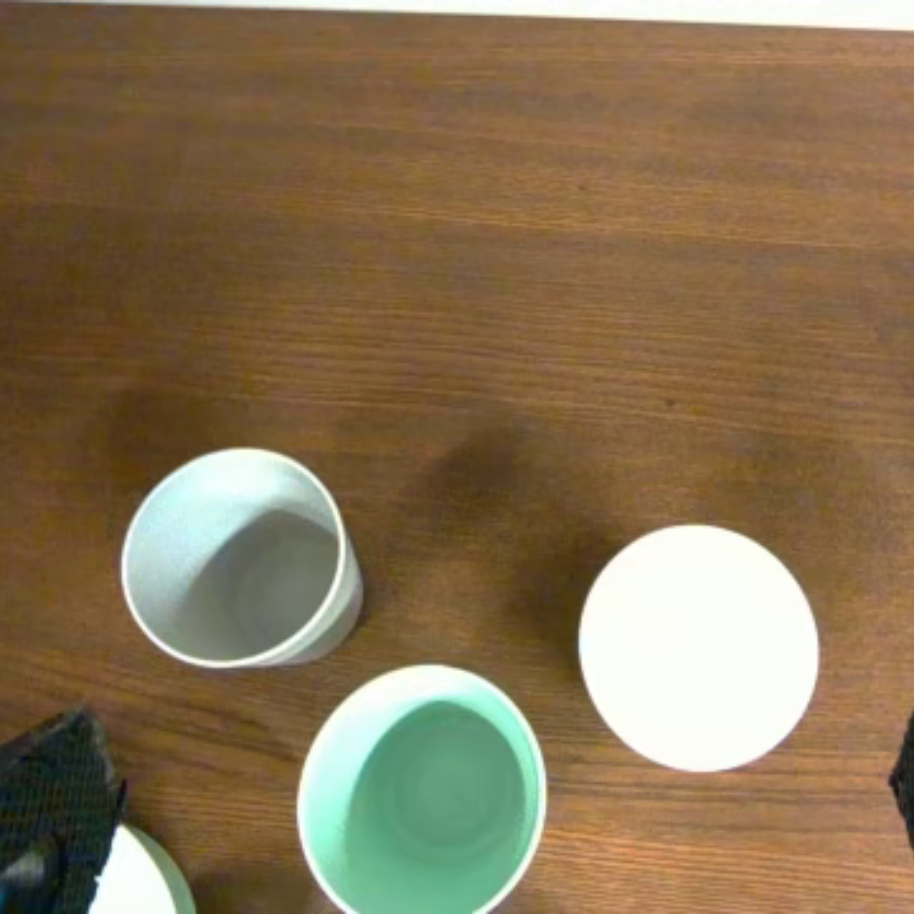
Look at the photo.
- For a loop over y counting up from 0 in top-left-origin pixel coordinates, which is reached first, the mint green cup at (425, 773) or the white cup at (239, 554)?
= the white cup
- The gripper is over the white cup at (239, 554) and must go to the mint green cup at (425, 773). Which way across the image should it move, right or left?
= right
- Suppose another picture is butted against this photo's left edge. Is the white cup at (239, 554) nearer that shared border than the opposite edge?
= yes
